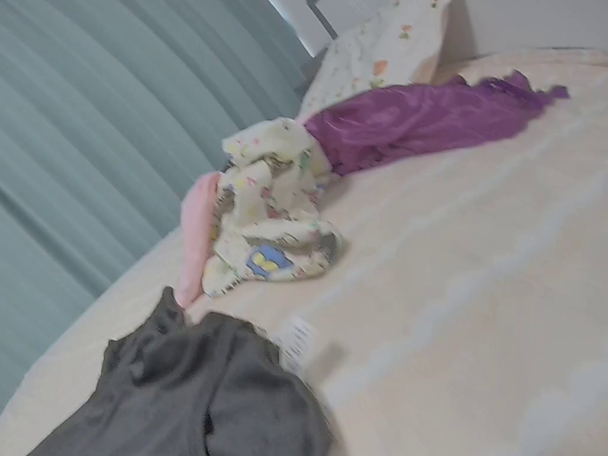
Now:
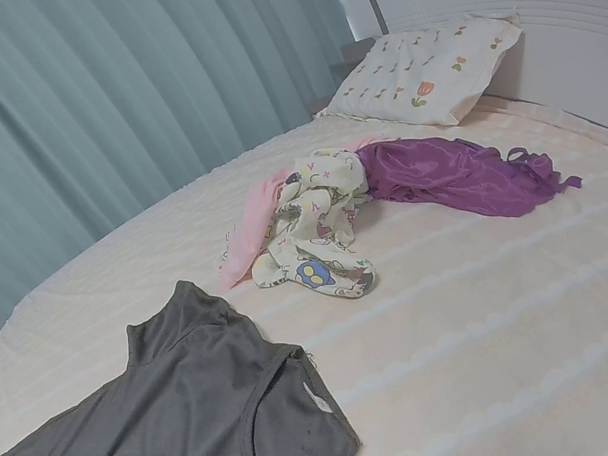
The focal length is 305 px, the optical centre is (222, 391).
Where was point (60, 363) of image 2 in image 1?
[36, 421]
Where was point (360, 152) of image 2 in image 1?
[308, 124]
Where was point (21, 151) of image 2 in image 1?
[16, 223]
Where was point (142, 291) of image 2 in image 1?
[112, 334]
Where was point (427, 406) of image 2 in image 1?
[451, 395]
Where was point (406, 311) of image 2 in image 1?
[391, 268]
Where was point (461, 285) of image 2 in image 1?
[462, 217]
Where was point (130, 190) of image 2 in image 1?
[124, 247]
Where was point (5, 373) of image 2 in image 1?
[1, 438]
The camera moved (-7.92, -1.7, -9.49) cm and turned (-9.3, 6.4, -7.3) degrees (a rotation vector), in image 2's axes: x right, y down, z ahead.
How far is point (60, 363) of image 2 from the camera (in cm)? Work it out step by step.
Same point in image 1: (36, 421)
Lens distortion: too large to triangulate
Depth by eye ≈ 57.3 cm
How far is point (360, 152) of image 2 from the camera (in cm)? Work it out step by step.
Same point in image 1: (308, 124)
Lens distortion: too large to triangulate
Depth by eye ≈ 34.7 cm
